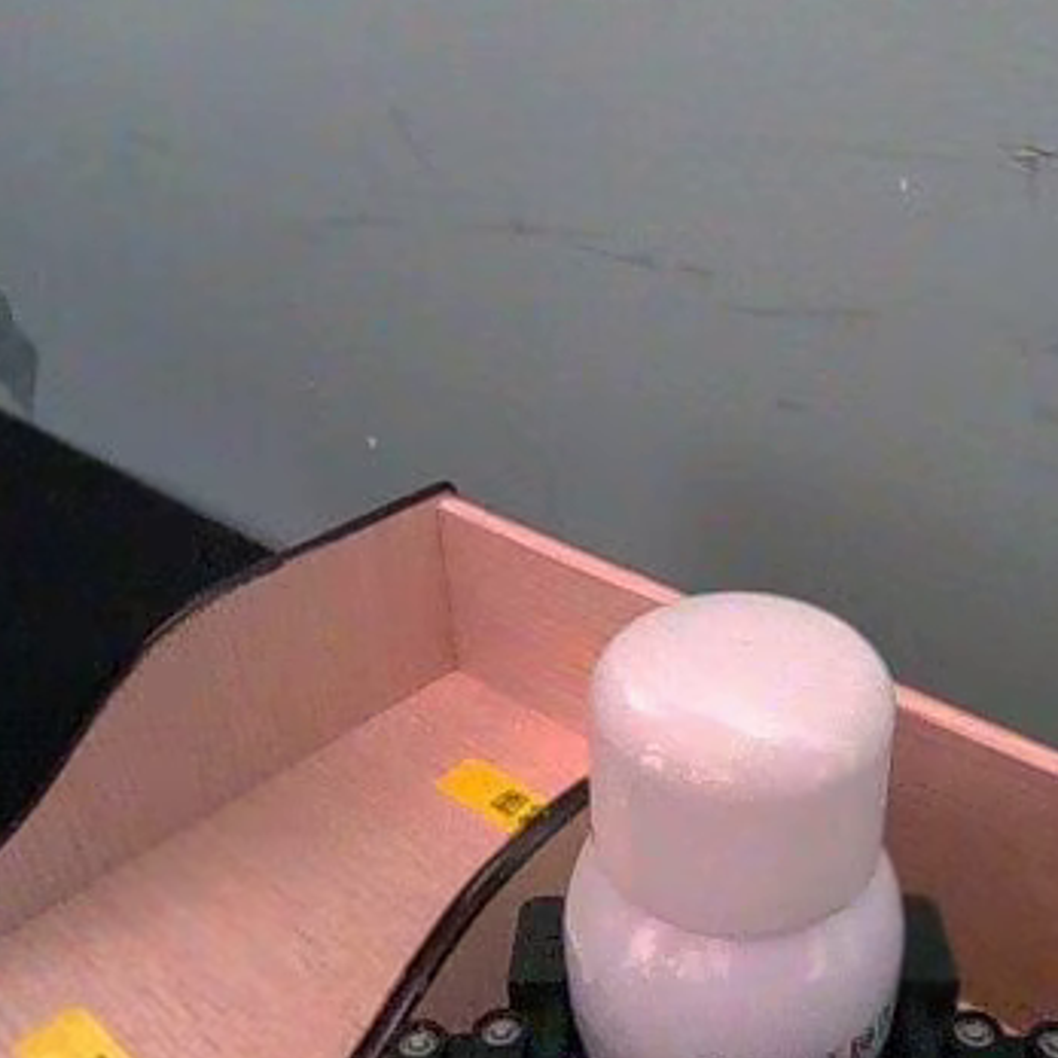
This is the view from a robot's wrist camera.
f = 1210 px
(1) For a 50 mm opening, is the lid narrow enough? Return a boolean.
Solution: true
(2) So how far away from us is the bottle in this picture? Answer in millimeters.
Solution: Looks like 126 mm.
